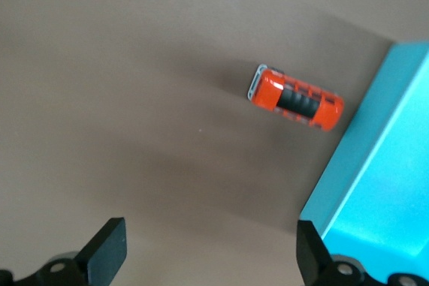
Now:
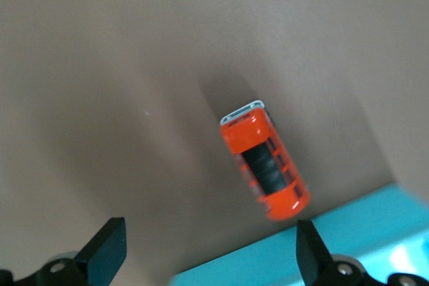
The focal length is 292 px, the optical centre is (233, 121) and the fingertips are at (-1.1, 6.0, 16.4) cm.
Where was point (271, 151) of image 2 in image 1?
[293, 89]
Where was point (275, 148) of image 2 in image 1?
[293, 86]
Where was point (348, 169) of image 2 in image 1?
[354, 59]
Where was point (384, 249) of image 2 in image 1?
[409, 87]
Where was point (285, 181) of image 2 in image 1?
[316, 100]
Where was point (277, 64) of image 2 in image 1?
[253, 33]
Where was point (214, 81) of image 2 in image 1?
[224, 76]
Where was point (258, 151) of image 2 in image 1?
[284, 96]
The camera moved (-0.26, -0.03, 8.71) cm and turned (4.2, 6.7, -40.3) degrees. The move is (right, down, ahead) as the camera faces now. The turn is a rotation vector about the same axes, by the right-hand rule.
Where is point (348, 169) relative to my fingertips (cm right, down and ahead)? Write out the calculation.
Same point in image 1: (354, 59)
Lens distortion: small
Corrected for the turn = (354, 59) rotated by (-4.2, -6.7, 40.3) degrees = (322, 159)
Parallax in x = 322 - 348 = -26 px
Pixels from centre = 322 - 233 = 89 px
Depth = (focal length * move right - pixels from centre * move ahead) / parallax = (292 * (-0.26) - 89 * 8.71) / (-26) = (-75.92 - 775.19) / (-26) = -851.11 / (-26) = 32.7 cm
Right of the camera = (x - centre x) * depth / focal length = (348 - 233) * 32.7 / 292 = 12.9 cm
Down from the camera = (y - centre y) * depth / focal length = (169 - 121) * 32.7 / 292 = 5.4 cm
Offset = (right, down, depth) - fingertips = (12.9, 5.4, 32.7) - (-1.1, 6.0, 16.4) = (14.0, -0.6, 16.3) cm
Would closing now pinch that exact spot? no
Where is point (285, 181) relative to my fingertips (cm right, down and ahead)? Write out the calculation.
Same point in image 1: (316, 100)
Lens distortion: small
Corrected for the turn = (316, 100) rotated by (-4.2, -6.7, 40.3) degrees = (270, 166)
Parallax in x = 270 - 285 = -15 px
Pixels from centre = 270 - 233 = 37 px
Depth = (focal length * move right - pixels from centre * move ahead) / parallax = (292 * (-0.26) - 37 * 8.71) / (-15) = (-75.92 - 322.27) / (-15) = -398.19 / (-15) = 26.5 cm
Right of the camera = (x - centre x) * depth / focal length = (285 - 233) * 26.5 / 292 = 4.7 cm
Down from the camera = (y - centre y) * depth / focal length = (181 - 121) * 26.5 / 292 = 5.4 cm
Offset = (right, down, depth) - fingertips = (4.7, 5.4, 26.5) - (-1.1, 6.0, 16.4) = (5.8, -0.6, 10.1) cm
Would closing now pinch that exact spot? no
